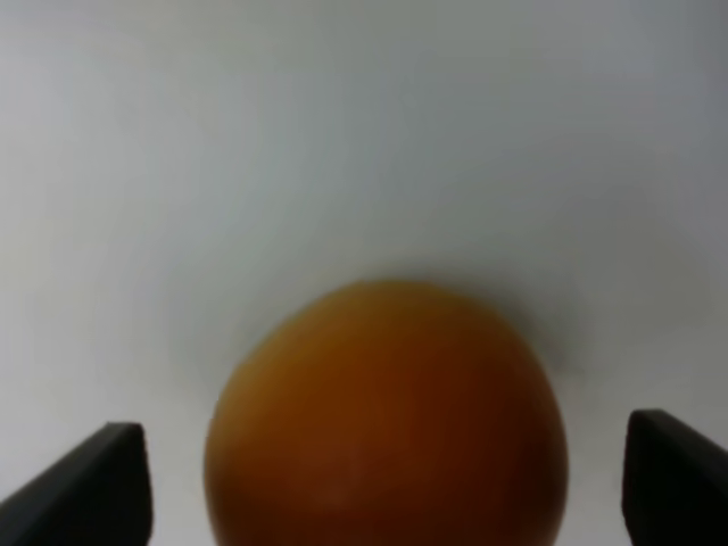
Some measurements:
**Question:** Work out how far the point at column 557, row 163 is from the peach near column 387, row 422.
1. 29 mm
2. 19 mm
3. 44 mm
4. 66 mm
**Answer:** 4

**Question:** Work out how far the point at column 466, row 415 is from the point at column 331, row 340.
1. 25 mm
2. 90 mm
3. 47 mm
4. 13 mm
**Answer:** 1

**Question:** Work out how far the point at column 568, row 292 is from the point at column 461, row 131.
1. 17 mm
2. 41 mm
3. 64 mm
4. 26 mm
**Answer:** 2

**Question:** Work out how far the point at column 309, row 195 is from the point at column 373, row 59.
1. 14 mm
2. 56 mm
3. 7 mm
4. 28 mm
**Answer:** 4

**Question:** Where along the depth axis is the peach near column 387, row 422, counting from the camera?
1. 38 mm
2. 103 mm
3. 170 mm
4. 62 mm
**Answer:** 2

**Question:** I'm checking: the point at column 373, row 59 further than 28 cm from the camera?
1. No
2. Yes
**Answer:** 1

